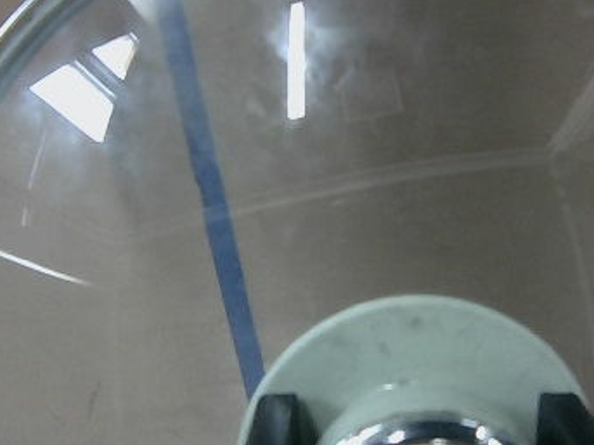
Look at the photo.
the spot at pixel 316,208 distance from lens (cm): 31
the spot at pixel 350,359 depth from viewpoint (cm): 15
camera range to the spot at pixel 269,432 (cm): 13
